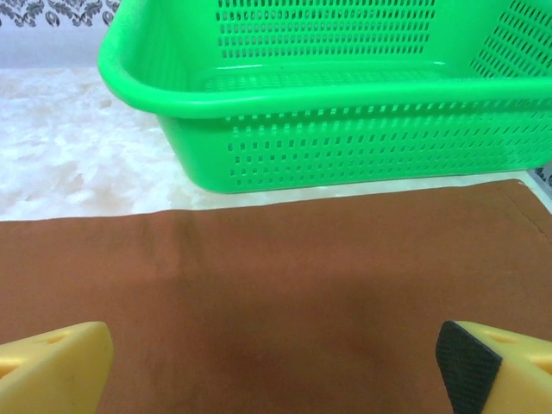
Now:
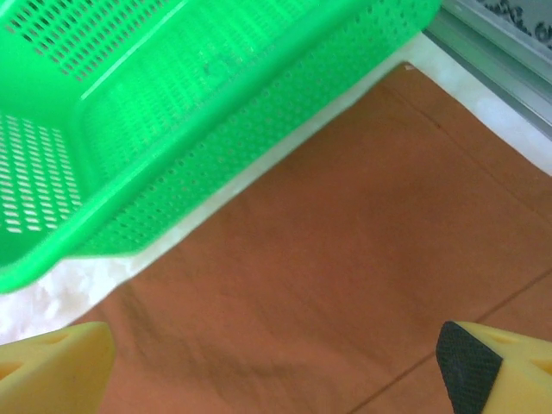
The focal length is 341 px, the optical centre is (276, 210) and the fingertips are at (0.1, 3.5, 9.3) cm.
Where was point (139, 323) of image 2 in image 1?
[190, 248]
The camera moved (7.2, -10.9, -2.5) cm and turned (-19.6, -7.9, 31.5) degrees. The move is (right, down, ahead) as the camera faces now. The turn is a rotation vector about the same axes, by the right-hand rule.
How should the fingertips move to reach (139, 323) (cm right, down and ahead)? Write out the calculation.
In image 1: (190, 248)
Lens distortion: small
Corrected for the turn = (190, 248) rotated by (19.6, 7.9, -31.5) degrees = (237, 162)
Parallax in y = 162 - 323 = -161 px
Pixels from centre = 162 - 210 = -48 px
Depth = (focal length * move down - pixels from centre * move ahead) / parallax = (341 * (-10.9) - (-48) * (-2.5)) / (-161) = (-3716.9 - 120) / (-161) = -3836.9 / (-161) = 23.8 cm
Right of the camera = (x - centre x) * depth / focal length = (139 - 276) * 23.8 / 341 = -9.6 cm
Down from the camera = (y - centre y) * depth / focal length = (323 - 210) * 23.8 / 341 = 7.9 cm
Offset = (right, down, depth) - fingertips = (-9.6, 7.9, 23.8) - (0.1, 3.5, 9.3) = (-9.7, 4.4, 14.5) cm
Between the fingers? no
